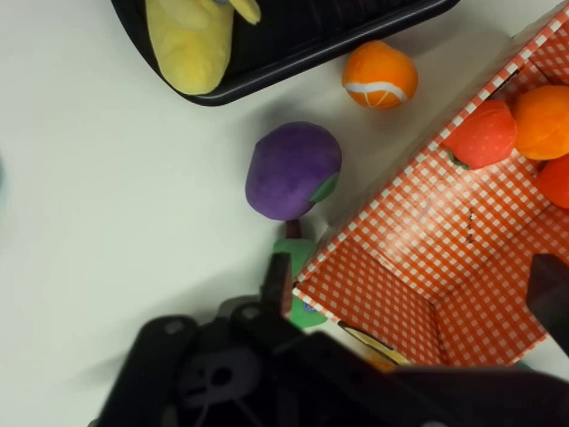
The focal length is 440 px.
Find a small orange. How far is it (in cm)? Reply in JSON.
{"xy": [378, 73], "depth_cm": 30.7}
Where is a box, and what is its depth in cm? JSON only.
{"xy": [415, 272], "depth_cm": 41.5}
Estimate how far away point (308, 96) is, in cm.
36.3
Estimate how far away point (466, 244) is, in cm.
40.8
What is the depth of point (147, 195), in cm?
39.4
